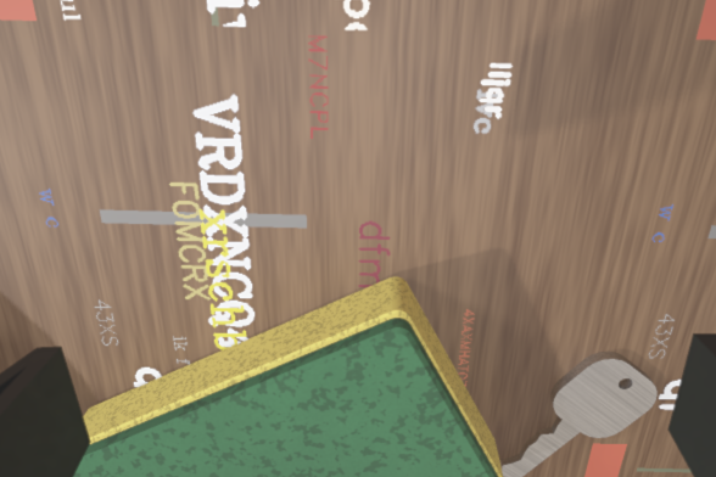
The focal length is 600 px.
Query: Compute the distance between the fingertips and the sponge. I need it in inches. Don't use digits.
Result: three inches
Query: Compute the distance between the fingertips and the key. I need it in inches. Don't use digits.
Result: four inches
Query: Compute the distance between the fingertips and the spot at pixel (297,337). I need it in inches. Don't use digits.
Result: three inches
